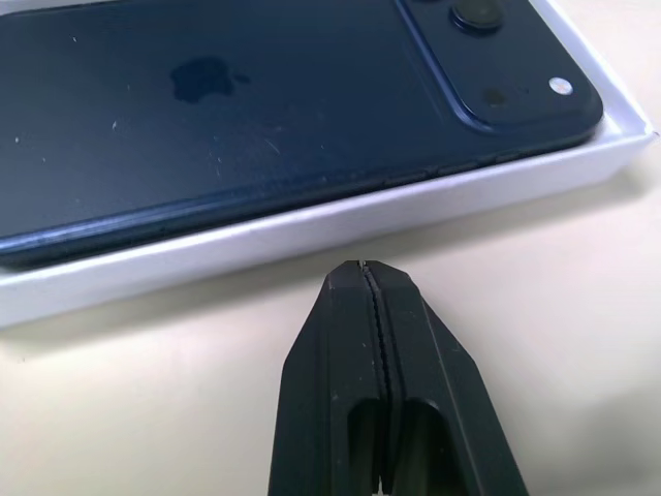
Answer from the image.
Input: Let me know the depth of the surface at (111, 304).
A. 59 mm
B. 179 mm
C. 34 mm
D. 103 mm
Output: D
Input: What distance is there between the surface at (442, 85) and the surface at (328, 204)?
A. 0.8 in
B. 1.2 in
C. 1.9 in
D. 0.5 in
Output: C
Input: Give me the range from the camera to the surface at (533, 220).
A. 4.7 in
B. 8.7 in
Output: A
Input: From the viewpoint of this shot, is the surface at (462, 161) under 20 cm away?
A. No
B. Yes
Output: B
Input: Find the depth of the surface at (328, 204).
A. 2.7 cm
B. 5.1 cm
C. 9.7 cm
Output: C
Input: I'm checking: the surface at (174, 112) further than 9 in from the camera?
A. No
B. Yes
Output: A
